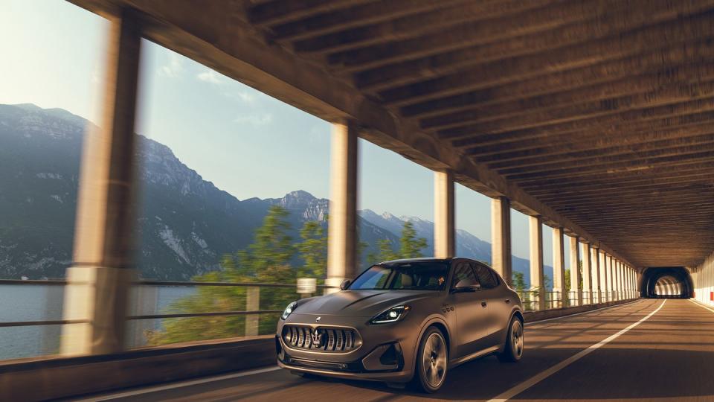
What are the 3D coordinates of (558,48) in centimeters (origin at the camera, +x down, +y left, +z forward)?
(-316, -418, 1155)

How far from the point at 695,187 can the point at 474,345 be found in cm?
2338

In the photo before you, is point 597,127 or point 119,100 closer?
point 119,100

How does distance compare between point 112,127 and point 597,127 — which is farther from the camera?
point 597,127

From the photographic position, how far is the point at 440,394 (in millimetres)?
6168

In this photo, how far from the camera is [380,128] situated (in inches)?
573

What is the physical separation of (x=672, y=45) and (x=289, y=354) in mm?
9937

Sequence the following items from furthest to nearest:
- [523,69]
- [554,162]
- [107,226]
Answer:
[554,162] → [523,69] → [107,226]

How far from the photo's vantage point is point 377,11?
32.0ft

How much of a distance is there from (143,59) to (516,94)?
30.3ft

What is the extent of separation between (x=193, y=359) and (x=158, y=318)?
80 cm

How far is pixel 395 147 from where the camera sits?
53.0 ft

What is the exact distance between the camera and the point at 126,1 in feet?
25.0

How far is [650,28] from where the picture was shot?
34.5ft

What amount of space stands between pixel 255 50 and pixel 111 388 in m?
6.45

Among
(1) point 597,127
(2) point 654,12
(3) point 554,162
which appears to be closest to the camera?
(2) point 654,12

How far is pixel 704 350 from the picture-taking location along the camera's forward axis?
11125mm

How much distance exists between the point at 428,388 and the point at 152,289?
3834 mm

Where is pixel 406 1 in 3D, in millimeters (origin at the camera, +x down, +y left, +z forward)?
(-3398, -845, 9492)

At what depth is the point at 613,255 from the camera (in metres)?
68.2

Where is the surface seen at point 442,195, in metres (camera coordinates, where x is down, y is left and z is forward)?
(-0.19, -2.95, 19.08)

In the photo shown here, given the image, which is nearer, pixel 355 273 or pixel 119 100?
pixel 119 100

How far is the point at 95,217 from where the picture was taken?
23.0 feet
